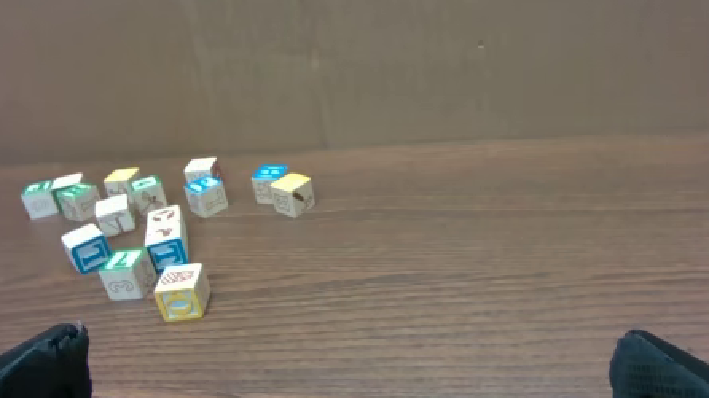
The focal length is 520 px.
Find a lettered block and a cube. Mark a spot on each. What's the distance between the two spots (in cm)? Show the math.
Lettered block: at (204, 191), depth: about 52.2 cm
Cube: at (293, 188), depth: about 50.1 cm
Difference in the image plane: about 9.3 cm
Depth difference = 52.2 - 50.1 = 2.1 cm
Total distance = sqrt(difference in the image plane^2 + depth difference^2) = sqrt(9.3^2 + 2.1^2) = 9.5 cm
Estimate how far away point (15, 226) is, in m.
0.567
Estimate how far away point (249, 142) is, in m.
0.674
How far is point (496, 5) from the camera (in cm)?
55.0
